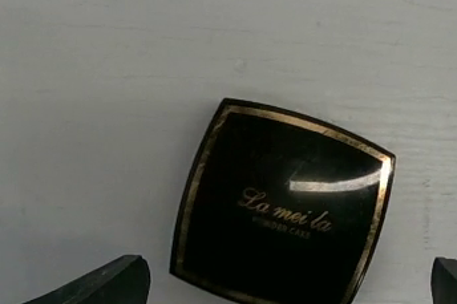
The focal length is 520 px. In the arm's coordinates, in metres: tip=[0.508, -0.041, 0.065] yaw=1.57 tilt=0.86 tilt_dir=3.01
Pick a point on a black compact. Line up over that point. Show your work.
Black compact: at (283, 210)
Going straight down, the gripper lands at: (280, 259)
Gap right in the picture ~ 0.001 m
Gap up in the picture ~ 0.016 m
Picture right, in the arm's axes = (cos(yaw), sin(yaw)) = (cos(1.57), sin(1.57)) = (0.001, 1.000)
Picture up, in the arm's axes = (-sin(yaw), cos(yaw)) = (-1.000, 0.001)
Move = gap right * picture right + gap up * picture up = 0.001 * (0.001, 1.000) + 0.016 * (-1.000, 0.001) = (-0.016, 0.001) m
Goal = tip + move = (0.508, -0.041) + (-0.016, 0.001) = (0.492, -0.040) m
Distance to move = sqrt((-0.016)**2 + 0.001**2) = 0.016 m
Lined up to begin with (within 0.02 m)? 0.016 < 0.02, so yes
